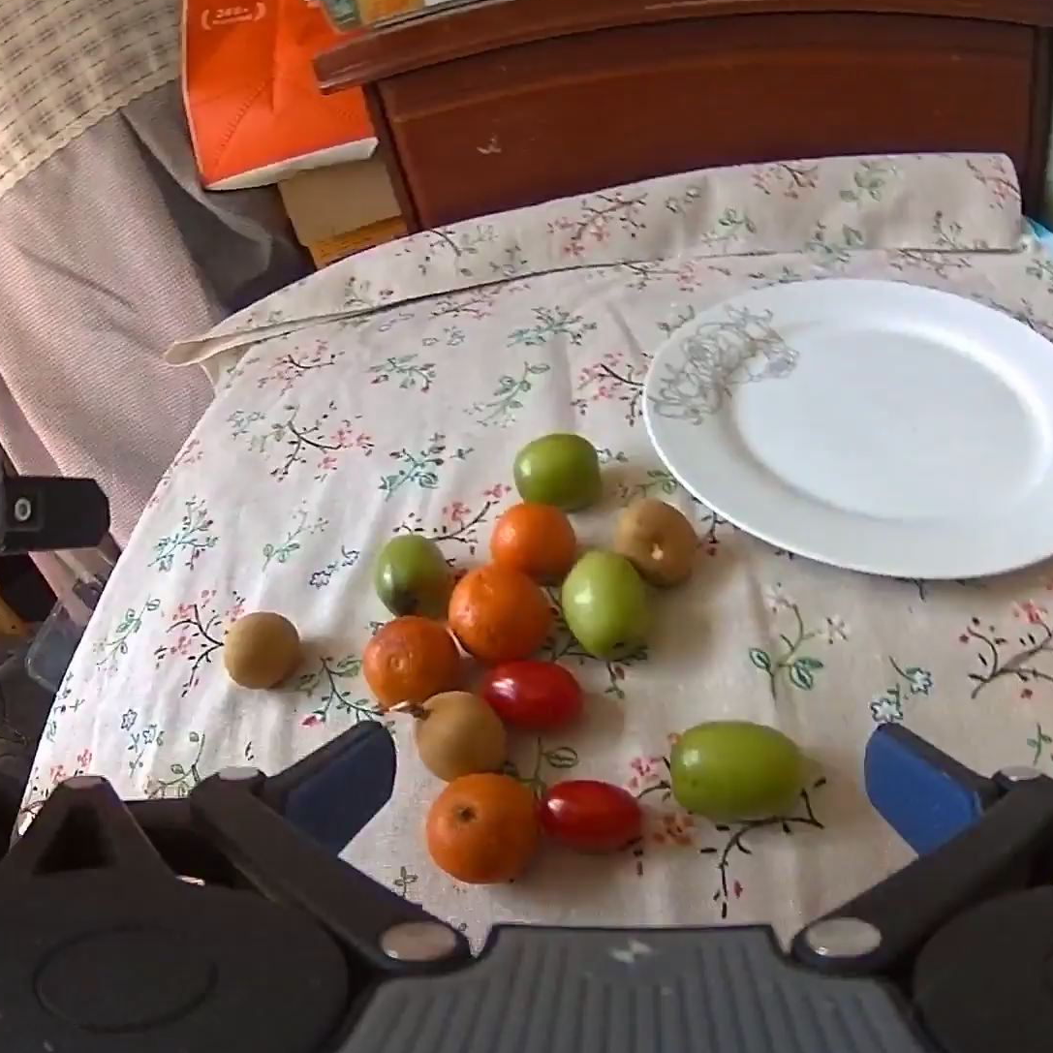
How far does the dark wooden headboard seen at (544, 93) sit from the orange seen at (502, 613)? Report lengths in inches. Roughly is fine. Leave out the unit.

13

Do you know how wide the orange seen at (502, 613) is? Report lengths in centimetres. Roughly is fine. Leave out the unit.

3

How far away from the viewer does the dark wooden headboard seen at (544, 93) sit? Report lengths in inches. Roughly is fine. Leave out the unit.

15

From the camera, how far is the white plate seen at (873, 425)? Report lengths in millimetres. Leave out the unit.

282

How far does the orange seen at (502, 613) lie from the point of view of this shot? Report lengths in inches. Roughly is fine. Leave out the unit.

9

